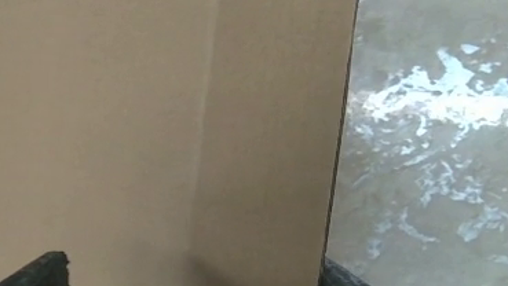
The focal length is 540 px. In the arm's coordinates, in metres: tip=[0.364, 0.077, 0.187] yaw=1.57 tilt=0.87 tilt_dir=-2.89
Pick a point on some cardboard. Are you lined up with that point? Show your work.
Cardboard: at (165, 2)
Where the gripper would land if it went straight down: (198, 249)
Offset right in the picture ~ -0.013 m
Offset up in the picture ~ 0.078 m
Picture right, in the arm's axes = (cos(yaw), sin(yaw)) = (cos(1.57), sin(1.57)) = (0.001, 1.000)
Picture up, in the arm's axes = (-sin(yaw), cos(yaw)) = (-1.000, 0.001)
Move = offset right * picture right + offset up * picture up = -0.013 * (0.001, 1.000) + 0.078 * (-1.000, 0.001) = (-0.078, -0.013) m
Goal = tip + move = (0.364, 0.077) + (-0.078, -0.013) = (0.286, 0.064) m
Distance to move = sqrt((-0.078)**2 + (-0.013)**2) = 0.079 m
Lined up (within 0.02 m)? 0.079 >= 0.02, so no
